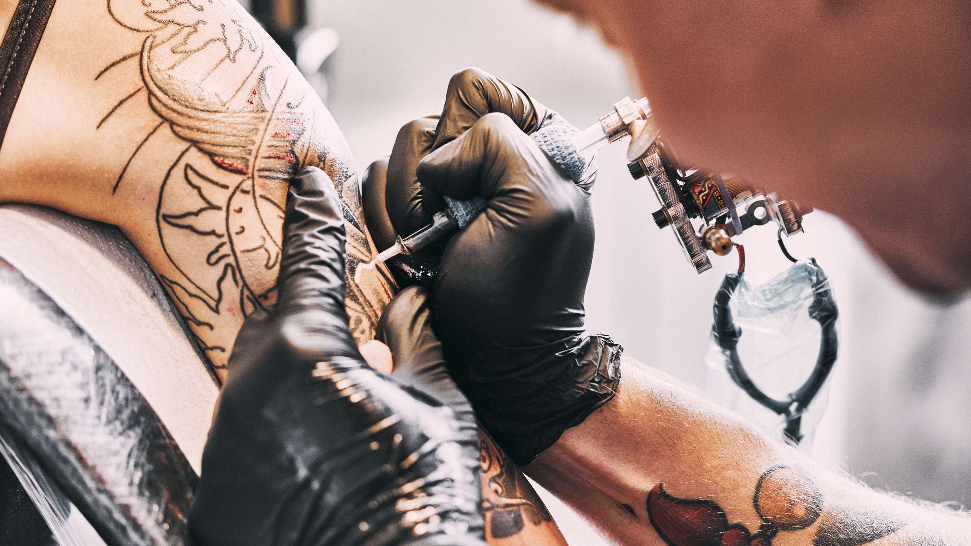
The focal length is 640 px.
depth reading for the black nitrile glove located at x=499, y=261:
19.9cm
depth of the tattoo needle tube located at x=558, y=153:
21.7cm
range to the surface at x=749, y=51:
12.0cm
